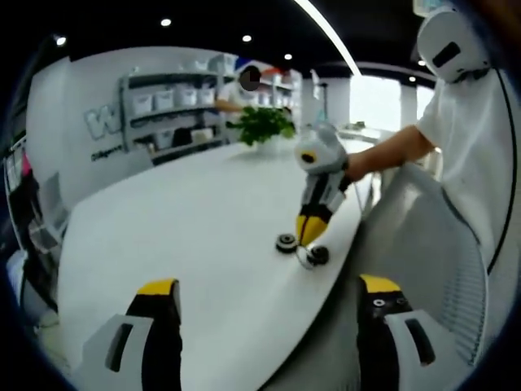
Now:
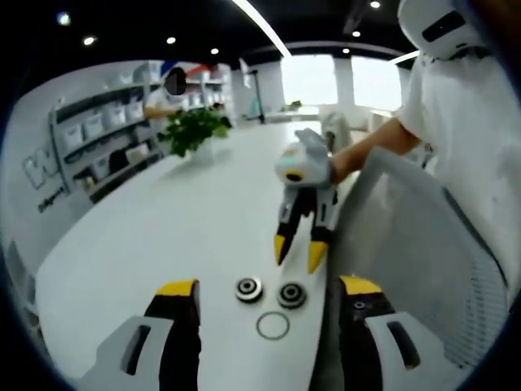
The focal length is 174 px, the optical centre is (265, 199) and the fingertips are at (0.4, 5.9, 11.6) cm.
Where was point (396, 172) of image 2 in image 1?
[416, 181]
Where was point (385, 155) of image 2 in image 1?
[410, 166]
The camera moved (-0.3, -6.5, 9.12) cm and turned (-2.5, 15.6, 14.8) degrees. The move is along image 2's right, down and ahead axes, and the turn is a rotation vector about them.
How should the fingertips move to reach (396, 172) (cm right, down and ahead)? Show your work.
In image 1: (416, 181)
Lens distortion: too large to triangulate
Depth ≈ 19.4 cm
Right of the camera ≈ 18.8 cm
Down from the camera ≈ -3.9 cm
Offset = (right, down, depth) − fingertips = (18.8, -3.9, 19.4) − (0.4, 5.9, 11.6) = (18.4, -9.8, 7.8) cm
Between the fingers? no
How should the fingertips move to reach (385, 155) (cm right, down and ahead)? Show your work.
In image 1: (410, 166)
Lens distortion: too large to triangulate
Depth ≈ 21.8 cm
Right of the camera ≈ 18.8 cm
Down from the camera ≈ -7.0 cm
Offset = (right, down, depth) − fingertips = (18.8, -7.0, 21.8) − (0.4, 5.9, 11.6) = (18.4, -12.9, 10.2) cm
Between the fingers? no
